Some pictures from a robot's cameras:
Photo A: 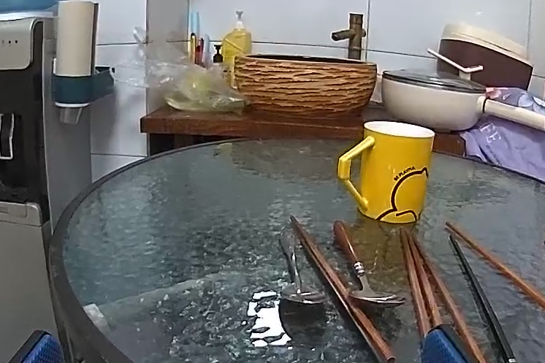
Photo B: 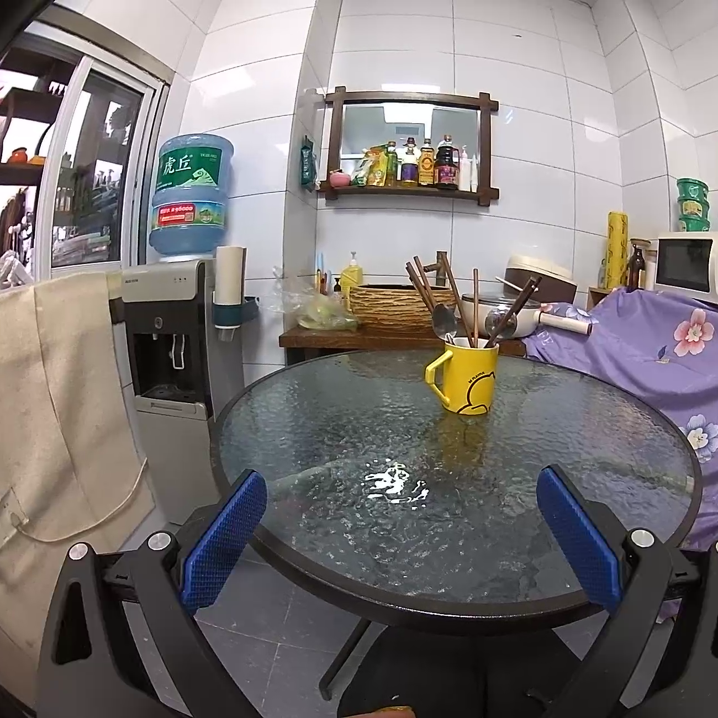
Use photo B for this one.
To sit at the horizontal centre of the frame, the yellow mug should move left.
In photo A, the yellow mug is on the right.
